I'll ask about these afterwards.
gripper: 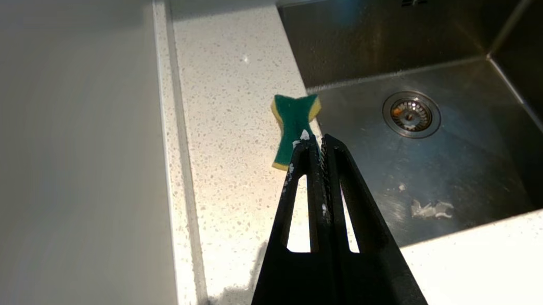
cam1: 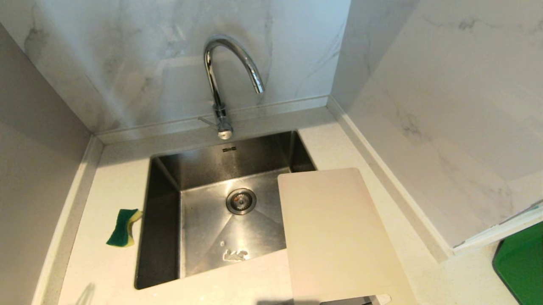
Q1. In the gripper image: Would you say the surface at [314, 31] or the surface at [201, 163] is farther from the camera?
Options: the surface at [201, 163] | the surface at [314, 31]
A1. the surface at [314, 31]

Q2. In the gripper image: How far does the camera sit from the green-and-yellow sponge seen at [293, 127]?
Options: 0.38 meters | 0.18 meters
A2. 0.38 meters

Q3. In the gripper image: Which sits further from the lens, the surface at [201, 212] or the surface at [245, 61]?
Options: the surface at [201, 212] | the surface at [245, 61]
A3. the surface at [245, 61]

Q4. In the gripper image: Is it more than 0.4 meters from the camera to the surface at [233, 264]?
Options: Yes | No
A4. No

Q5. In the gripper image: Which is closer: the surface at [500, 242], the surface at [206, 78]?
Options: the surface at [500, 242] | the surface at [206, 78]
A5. the surface at [500, 242]

